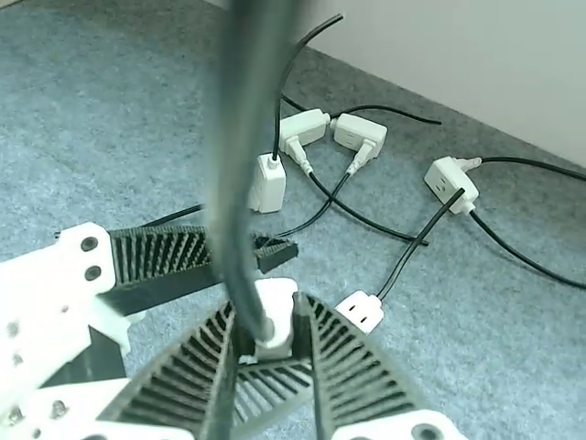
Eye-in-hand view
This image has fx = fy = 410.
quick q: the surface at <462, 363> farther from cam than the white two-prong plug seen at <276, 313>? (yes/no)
Yes
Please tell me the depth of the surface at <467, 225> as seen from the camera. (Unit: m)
0.399 m
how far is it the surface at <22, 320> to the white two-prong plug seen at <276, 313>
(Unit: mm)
75 mm
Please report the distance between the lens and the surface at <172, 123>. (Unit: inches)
16.6 in
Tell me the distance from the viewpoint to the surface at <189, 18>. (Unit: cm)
51.6 cm
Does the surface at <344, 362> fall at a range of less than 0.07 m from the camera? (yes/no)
No
